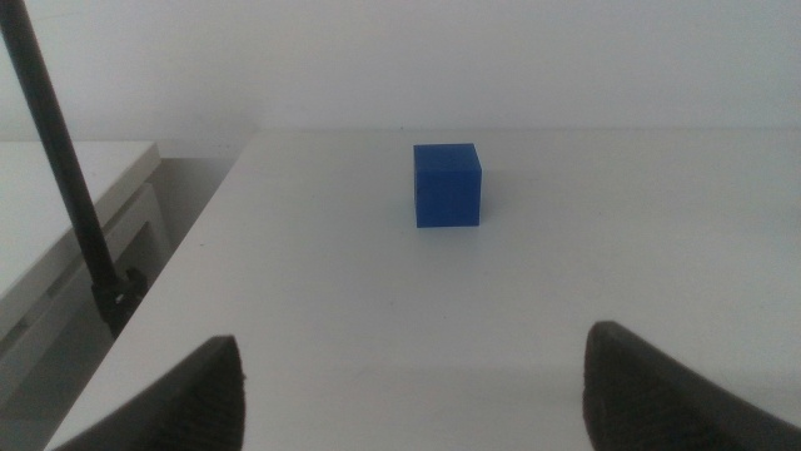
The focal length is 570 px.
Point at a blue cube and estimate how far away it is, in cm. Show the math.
Pixel: (446, 162)
Edges: (448, 144), (448, 226)
Size in the image = 226 - 144 = 82 px
Actual size ≈ 6.6 cm
Distance = focal length * actual size / size in the image = 570 * 6.6 / 82 = 45.9 cm
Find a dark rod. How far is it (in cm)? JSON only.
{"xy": [51, 130], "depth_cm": 41.6}
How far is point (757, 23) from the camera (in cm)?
54.8
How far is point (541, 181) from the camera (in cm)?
52.3
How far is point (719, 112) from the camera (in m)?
0.595
